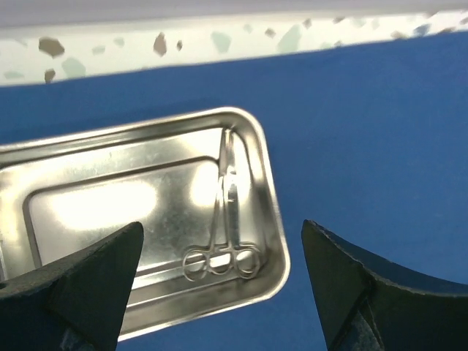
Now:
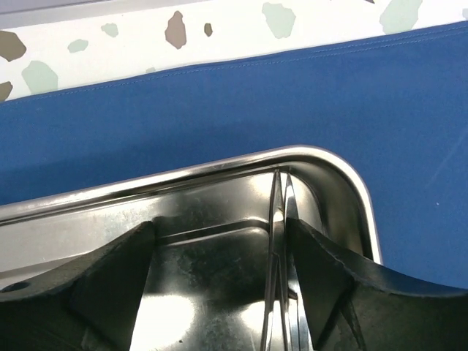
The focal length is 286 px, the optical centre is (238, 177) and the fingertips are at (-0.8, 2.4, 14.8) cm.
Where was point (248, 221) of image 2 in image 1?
[203, 156]
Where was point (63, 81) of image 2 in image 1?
[89, 71]
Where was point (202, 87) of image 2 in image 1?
[176, 78]
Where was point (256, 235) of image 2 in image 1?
[209, 164]
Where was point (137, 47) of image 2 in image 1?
[136, 52]
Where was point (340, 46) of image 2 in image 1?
[254, 58]
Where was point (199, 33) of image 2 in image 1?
[174, 46]
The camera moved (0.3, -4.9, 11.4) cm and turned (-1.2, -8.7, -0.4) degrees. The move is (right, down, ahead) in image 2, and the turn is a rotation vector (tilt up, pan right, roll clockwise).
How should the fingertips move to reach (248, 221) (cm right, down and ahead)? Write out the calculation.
Match in image 1: (203, 156)
Lens distortion: small
Corrected for the turn = (203, 156) rotated by (1.2, 8.7, 0.4) degrees = (247, 150)
Shift in y = 150 - 221 = -71 px
Pixels from centre = 150 - 177 = -27 px
Depth = (focal length × move down - pixels from centre × move ahead) / shift = (286 × (-4.9) - (-27) × 11.4) / (-71) = (-1401.4 - (-307.8)) / (-71) = -1093.6 / (-71) = 15.4 cm
Right of the camera = (x - centre x) × depth / focal length = (248 - 238) × 15.4 / 286 = 0.5 cm
Down from the camera = (y - centre y) × depth / focal length = (221 - 177) × 15.4 / 286 = 2.4 cm
Offset = (right, down, depth) - fingertips = (0.5, 2.4, 15.4) - (-0.8, 2.4, 14.8) = (1.3, 0.0, 0.6) cm
If I closed now, would that point be between the fingertips? yes
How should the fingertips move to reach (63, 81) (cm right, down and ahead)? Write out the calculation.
Match in image 1: (89, 71)
Lens distortion: small
Corrected for the turn = (89, 71) rotated by (1.2, 8.7, 0.4) degrees = (140, 70)
Shift in x = 140 - 63 = 77 px
Pixels from centre = 140 - 238 = -98 px
Depth = (focal length × move right - pixels from centre × move ahead) / shift = (286 × 0.3 - (-98) × 11.4) / 77 = (85.8 - (-1117.2)) / 77 = 1203 / 77 = 15.6 cm
Right of the camera ≈ -9.6 cm
Down from the camera ≈ -5.4 cm
Offset = (right, down, depth) - fingertips = (-9.6, -5.4, 15.6) - (-0.8, 2.4, 14.8) = (-8.8, -7.8, 0.8) cm
If I closed now, would that point be between the fingertips? no
